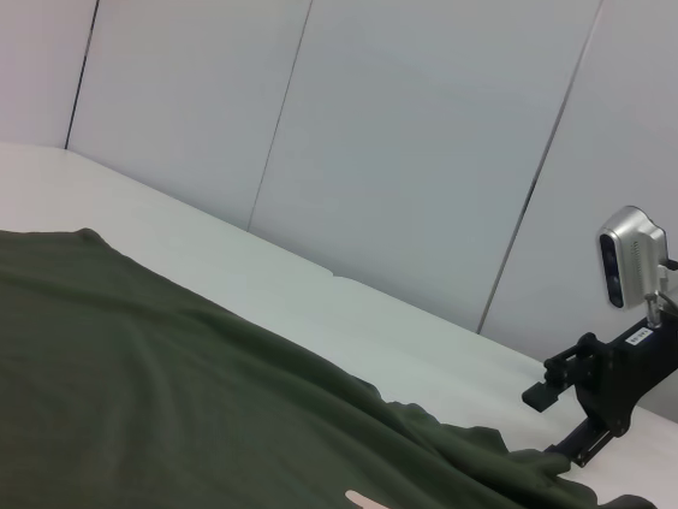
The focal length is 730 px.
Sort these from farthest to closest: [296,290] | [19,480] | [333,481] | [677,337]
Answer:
[296,290] > [677,337] > [333,481] > [19,480]

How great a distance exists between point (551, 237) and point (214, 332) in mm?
472

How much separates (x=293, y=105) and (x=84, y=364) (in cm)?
64.4

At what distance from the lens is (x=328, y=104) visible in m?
1.043

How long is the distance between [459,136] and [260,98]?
314 mm

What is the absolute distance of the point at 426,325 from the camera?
0.900m

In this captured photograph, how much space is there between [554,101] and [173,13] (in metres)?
0.600

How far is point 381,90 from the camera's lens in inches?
39.59

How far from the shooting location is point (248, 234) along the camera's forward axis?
108.1cm

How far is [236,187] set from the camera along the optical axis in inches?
44.15

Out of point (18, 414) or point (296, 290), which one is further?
point (296, 290)

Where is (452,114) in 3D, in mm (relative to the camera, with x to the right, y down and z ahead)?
(148, -182, 963)

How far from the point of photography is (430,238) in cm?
98.7

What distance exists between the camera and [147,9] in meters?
1.161

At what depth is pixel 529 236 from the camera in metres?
0.928

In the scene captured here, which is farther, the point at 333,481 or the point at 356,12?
the point at 356,12

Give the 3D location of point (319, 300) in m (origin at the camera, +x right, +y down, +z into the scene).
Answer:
(-0.023, 0.054, 0.857)

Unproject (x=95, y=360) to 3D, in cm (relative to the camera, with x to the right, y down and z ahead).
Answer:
(-17.2, 7.5, 51.4)

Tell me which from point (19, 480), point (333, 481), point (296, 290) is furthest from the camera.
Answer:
point (296, 290)

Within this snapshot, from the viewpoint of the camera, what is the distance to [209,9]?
111.5 cm

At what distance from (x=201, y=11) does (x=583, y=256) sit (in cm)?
66.6
